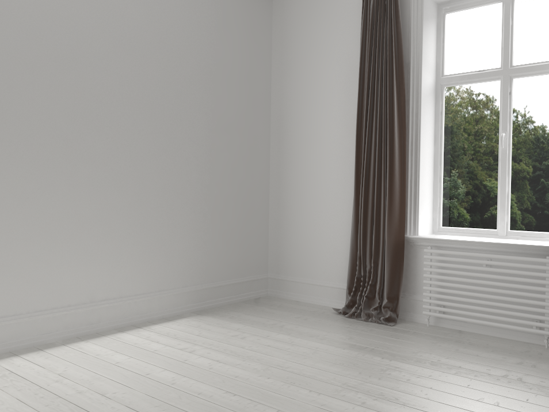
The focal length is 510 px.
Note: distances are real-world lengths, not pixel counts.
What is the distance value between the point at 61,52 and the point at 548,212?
361 cm

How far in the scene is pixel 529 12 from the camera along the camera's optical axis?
382 cm

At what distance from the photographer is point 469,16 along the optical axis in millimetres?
4110

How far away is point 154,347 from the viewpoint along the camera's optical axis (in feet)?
10.7

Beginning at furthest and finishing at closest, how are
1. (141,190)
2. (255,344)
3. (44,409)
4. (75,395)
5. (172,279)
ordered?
(172,279) → (141,190) → (255,344) → (75,395) → (44,409)

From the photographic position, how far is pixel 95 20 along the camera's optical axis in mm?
3543

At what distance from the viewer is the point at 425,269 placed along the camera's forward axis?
3870 millimetres

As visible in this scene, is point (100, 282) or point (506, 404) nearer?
point (506, 404)

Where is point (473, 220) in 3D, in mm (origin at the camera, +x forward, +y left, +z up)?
(4096, -1609, -116)

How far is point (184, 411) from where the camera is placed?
2316 mm

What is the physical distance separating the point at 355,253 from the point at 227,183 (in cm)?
129

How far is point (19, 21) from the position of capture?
10.3 feet

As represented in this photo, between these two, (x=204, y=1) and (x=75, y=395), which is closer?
(x=75, y=395)

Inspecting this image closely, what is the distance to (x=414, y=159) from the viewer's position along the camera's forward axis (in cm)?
407

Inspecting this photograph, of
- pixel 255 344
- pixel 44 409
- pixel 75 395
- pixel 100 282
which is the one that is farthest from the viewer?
pixel 100 282

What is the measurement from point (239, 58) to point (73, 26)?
1600 mm

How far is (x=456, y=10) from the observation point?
4161mm

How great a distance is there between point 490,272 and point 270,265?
6.86 ft

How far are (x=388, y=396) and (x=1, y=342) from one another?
90.5 inches

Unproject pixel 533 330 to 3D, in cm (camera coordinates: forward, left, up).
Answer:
(339, -173, -83)

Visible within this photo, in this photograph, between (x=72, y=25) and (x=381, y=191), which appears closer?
(x=72, y=25)

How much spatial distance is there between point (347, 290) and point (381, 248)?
0.52 meters

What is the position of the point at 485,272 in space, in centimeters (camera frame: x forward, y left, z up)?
(369, -154, -49)
